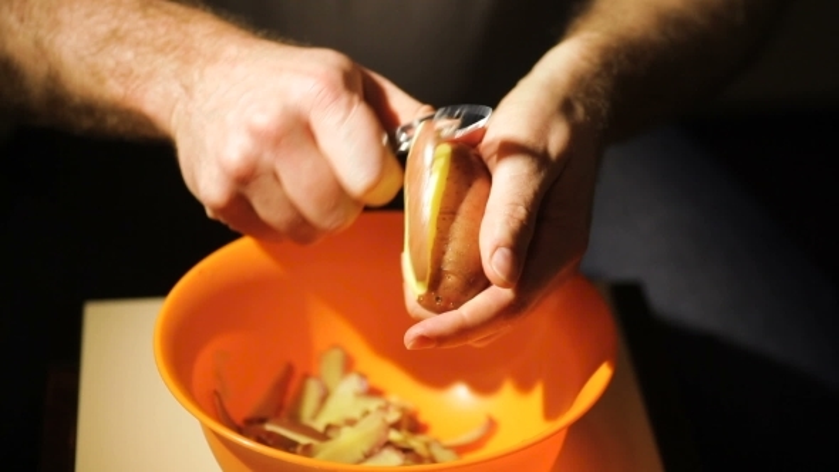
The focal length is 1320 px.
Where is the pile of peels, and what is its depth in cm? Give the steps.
Position in the image: (344, 421)
Opposite edges: (214, 395), (478, 444)
Apparent size = sqrt((478 - 214)^2 + (444 - 395)^2) = 269 px
Physical size: about 14.2 cm
Depth = focal length * physical size / apparent size = 1320 * 14.2 / 269 = 69.7 cm
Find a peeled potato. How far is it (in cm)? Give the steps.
Position in the image: (444, 221)
Opposite edges: (430, 121), (445, 310)
Apparent size = sqrt((445 - 430)^2 + (310 - 121)^2) = 190 px
Physical size: about 8.9 cm
Depth = focal length * physical size / apparent size = 1320 * 8.9 / 190 = 61.8 cm
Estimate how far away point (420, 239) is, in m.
0.624
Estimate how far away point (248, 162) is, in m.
0.645
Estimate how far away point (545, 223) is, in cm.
64.6
